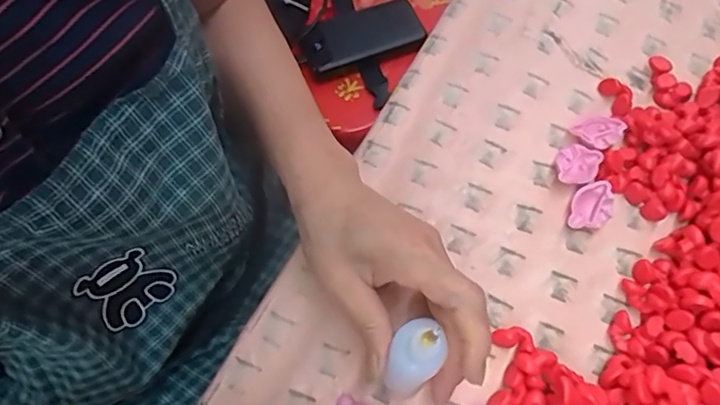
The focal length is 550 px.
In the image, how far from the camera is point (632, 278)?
14.53 inches

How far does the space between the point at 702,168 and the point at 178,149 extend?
0.348 m

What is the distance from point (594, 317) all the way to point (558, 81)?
0.596 feet

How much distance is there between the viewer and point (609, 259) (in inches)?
14.81

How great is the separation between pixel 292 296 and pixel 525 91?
0.235 m

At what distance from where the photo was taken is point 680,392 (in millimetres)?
314

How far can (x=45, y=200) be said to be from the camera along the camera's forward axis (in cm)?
23.0

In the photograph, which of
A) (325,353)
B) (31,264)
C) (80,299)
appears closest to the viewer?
(31,264)

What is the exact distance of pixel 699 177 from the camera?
0.371m

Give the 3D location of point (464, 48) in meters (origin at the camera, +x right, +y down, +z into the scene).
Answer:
(0.083, -0.122, 0.434)

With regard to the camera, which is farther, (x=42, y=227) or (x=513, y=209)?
(x=513, y=209)

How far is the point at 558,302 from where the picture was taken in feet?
1.187

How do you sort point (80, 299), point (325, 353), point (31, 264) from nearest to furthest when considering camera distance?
point (31, 264) < point (80, 299) < point (325, 353)

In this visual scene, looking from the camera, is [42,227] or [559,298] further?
[559,298]

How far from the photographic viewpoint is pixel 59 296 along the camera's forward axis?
0.954ft

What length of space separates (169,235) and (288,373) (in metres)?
0.111

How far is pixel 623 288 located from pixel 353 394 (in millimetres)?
194

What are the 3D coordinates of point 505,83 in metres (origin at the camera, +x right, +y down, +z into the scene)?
(0.112, -0.092, 0.421)

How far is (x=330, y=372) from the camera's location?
1.117 feet

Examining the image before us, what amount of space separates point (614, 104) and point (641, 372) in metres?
0.199

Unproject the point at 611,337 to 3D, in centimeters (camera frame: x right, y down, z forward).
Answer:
(16.4, 8.8, 35.3)

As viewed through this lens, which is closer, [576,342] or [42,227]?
[42,227]

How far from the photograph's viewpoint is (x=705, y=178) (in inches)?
14.55
